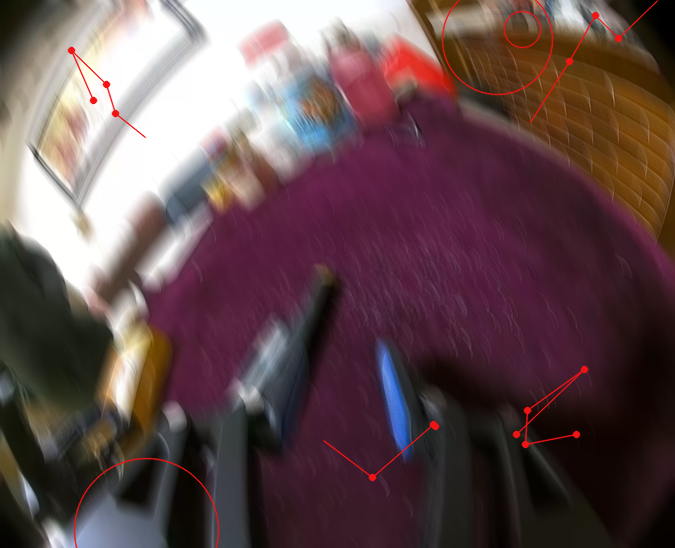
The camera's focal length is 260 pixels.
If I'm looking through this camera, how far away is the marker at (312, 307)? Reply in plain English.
From the look of it, the marker at (312, 307) is 191 mm from the camera.

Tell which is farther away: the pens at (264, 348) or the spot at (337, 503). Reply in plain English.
Checking the pens at (264, 348) against the spot at (337, 503), the farther from the camera turns out to be the pens at (264, 348).

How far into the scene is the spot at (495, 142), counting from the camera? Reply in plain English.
The spot at (495, 142) has a depth from the camera of 155 mm.

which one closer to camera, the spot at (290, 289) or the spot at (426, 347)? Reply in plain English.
Looking at the spot at (290, 289) and the spot at (426, 347), the camera sits closer to the spot at (426, 347).

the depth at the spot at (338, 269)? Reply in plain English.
Looking through the camera, the spot at (338, 269) is about 220 mm away.

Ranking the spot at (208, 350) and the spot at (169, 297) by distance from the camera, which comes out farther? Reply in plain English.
Given the spot at (208, 350) and the spot at (169, 297), the farther one from the lens is the spot at (169, 297).

